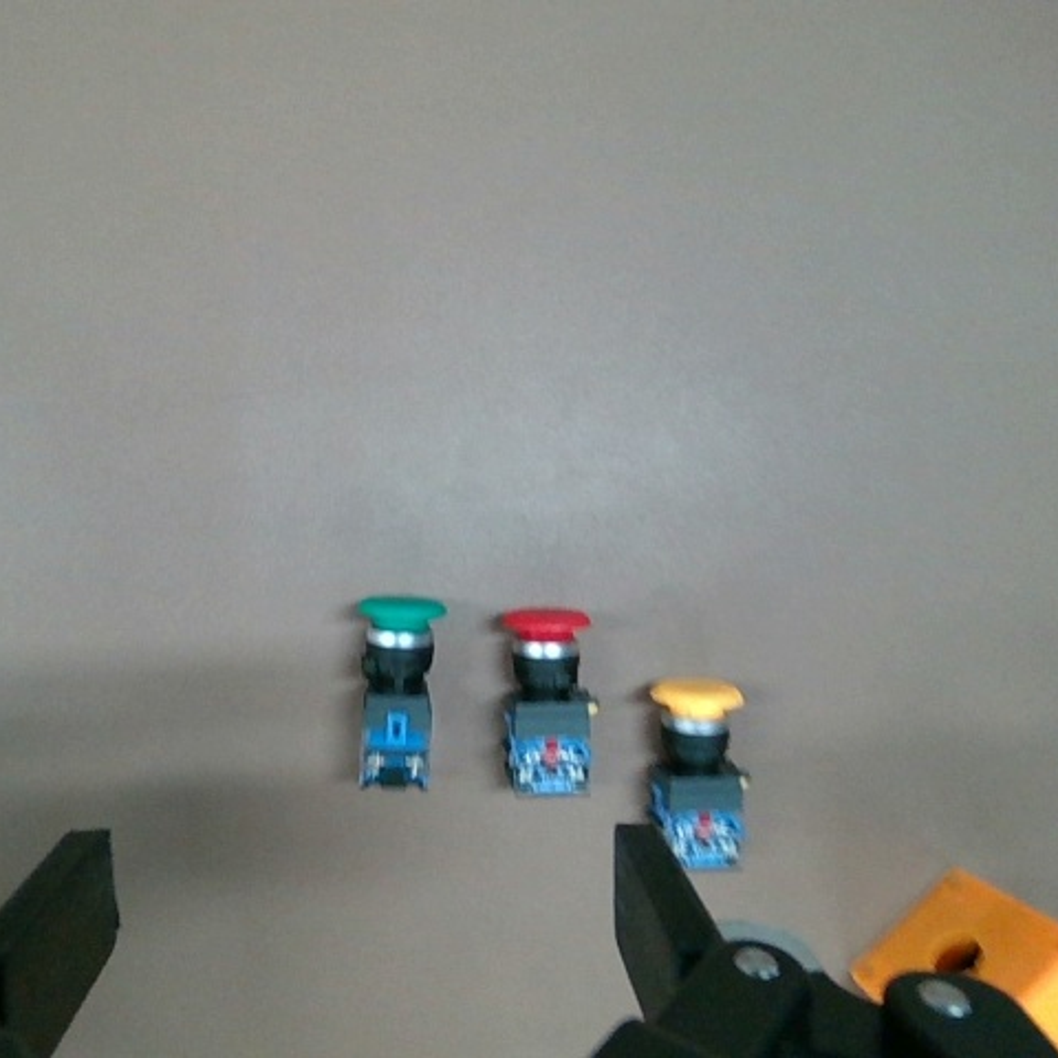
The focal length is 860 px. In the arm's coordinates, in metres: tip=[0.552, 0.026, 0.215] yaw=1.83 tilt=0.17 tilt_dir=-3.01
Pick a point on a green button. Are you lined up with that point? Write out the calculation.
Green button: at (402, 686)
Where the gripper would land: (380, 702)
Gap right in the picture ~ 0.009 m
Gap up in the picture ~ 0.006 m
Picture right, in the arm's axes = (cos(yaw), sin(yaw)) = (cos(1.83), sin(1.83)) = (-0.256, 0.967)
Picture up, in the arm's axes = (-sin(yaw), cos(yaw)) = (-0.967, -0.256)
Move = gap right * picture right + gap up * picture up = 0.009 * (-0.256, 0.967) + 0.006 * (-0.967, -0.256) = (-0.008, 0.007) m
Target = tip + move = (0.552, 0.026) + (-0.008, 0.007) = (0.544, 0.033) m
Length of the move = sqrt((-0.008)**2 + 0.007**2) = 0.011 m
Lined up (within 0.02 m)? 0.011 < 0.02, so yes
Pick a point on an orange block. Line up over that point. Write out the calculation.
Orange block: at (988, 959)
Where the gripper would land: (380, 702)
Gap right in the picture ~ 0.246 m
Gap up in the picture ~ -0.107 m
Picture right, in the arm's axes = (cos(yaw), sin(yaw)) = (cos(1.83), sin(1.83)) = (-0.256, 0.967)
Picture up, in the arm's axes = (-sin(yaw), cos(yaw)) = (-0.967, -0.256)
Move = gap right * picture right + gap up * picture up = 0.246 * (-0.256, 0.967) + (-0.107) * (-0.967, -0.256) = (0.040, 0.265) m
Target = tip + move = (0.552, 0.026) + (0.040, 0.265) = (0.592, 0.291) m
Length of the move = sqrt(0.040**2 + 0.265**2) = 0.268 m
Lined up to begin with (within 0.02 m)? 0.268 >= 0.02, so no
